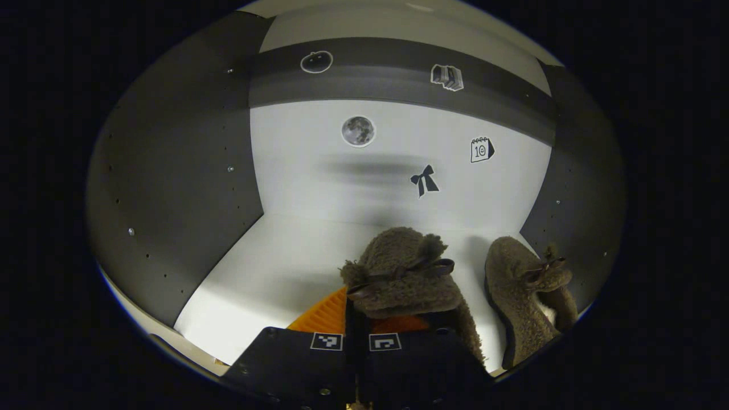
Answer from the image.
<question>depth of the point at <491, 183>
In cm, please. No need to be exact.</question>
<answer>Its depth is about 23 cm.</answer>
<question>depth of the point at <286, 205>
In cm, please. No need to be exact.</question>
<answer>Its depth is about 29 cm.</answer>
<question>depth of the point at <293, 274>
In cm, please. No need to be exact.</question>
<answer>Its depth is about 20 cm.</answer>
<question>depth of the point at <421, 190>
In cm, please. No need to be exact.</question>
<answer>Its depth is about 26 cm.</answer>
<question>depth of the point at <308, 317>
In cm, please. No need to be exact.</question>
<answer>Its depth is about 9 cm.</answer>
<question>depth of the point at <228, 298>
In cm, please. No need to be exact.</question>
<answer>Its depth is about 14 cm.</answer>
